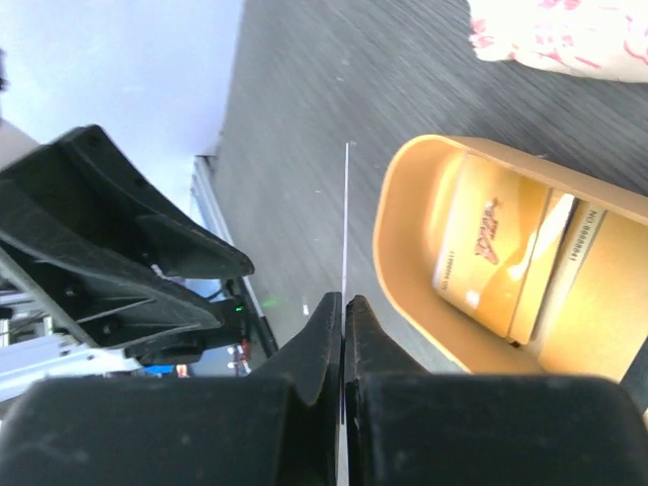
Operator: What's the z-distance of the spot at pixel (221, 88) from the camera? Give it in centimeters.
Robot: around 61.8 cm
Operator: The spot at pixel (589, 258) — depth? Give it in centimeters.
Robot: around 18.1 cm
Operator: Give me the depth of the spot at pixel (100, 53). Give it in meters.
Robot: around 0.585 m
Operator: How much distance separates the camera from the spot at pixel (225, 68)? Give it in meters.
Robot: around 0.598 m
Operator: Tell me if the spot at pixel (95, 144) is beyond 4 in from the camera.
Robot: yep
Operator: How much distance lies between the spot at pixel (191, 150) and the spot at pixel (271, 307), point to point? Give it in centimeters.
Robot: around 35.4 cm
